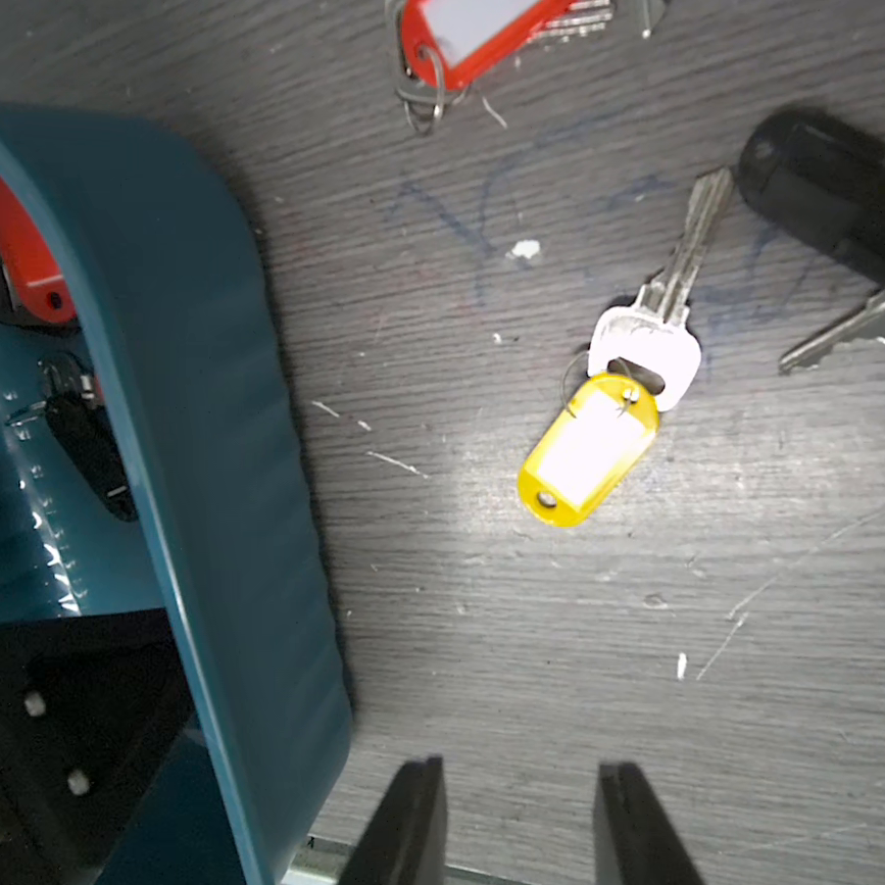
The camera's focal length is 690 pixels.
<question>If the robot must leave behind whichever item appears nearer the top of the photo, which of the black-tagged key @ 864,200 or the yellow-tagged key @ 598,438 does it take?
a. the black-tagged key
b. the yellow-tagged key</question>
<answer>b</answer>
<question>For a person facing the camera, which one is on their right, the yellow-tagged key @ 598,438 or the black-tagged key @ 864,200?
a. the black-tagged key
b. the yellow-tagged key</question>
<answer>b</answer>
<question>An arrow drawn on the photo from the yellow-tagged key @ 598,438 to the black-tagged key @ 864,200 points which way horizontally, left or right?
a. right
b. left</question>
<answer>a</answer>
